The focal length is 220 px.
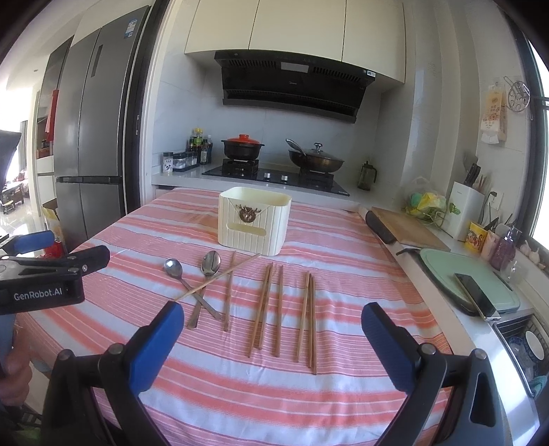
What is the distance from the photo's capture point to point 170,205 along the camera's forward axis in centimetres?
72.4

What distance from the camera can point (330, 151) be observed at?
1.41m

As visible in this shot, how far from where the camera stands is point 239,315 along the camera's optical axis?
1.045 ft

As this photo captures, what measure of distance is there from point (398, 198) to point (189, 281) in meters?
1.05

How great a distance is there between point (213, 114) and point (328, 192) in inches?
39.27

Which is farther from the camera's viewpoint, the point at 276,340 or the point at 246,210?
the point at 246,210

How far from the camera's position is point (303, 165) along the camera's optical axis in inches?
44.36

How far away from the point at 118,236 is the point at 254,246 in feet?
1.25

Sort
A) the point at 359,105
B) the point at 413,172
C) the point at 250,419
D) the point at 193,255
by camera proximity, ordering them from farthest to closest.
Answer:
the point at 359,105
the point at 413,172
the point at 193,255
the point at 250,419

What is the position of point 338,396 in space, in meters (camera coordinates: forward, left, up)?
(0.196, -0.082, -0.214)

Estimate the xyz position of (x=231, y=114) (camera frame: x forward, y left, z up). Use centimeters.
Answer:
(136.0, 30.0, 76.7)

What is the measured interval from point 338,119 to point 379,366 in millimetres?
1388

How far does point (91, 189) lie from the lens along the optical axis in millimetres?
935

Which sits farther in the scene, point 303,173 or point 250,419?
point 303,173

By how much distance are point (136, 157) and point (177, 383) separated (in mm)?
1001

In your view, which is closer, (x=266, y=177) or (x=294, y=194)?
(x=294, y=194)

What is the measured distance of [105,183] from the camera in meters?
0.92

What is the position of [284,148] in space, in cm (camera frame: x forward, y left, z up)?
(143.0, -7.1, 51.8)

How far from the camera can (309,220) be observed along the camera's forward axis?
772mm

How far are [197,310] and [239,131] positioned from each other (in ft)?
4.42

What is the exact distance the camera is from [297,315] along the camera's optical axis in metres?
0.34

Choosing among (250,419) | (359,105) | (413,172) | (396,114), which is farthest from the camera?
(359,105)

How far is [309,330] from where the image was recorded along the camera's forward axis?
30.7cm
